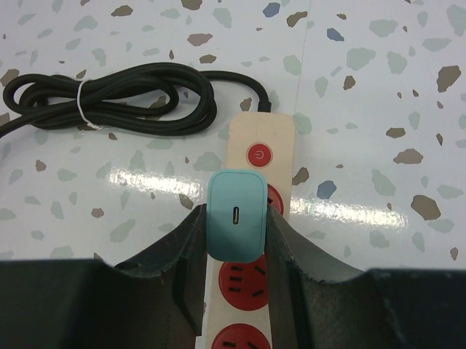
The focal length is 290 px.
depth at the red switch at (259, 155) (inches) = 8
